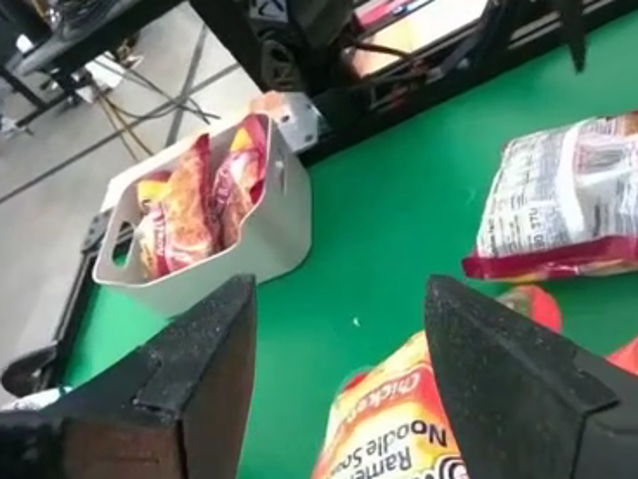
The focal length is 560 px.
What's the range from the camera to the packet @ x=576, y=217?
31.8 centimetres.
How far apart sideways are the gripper tips and the packet @ x=576, y=217, and in what direction?
Right 15.2 centimetres.
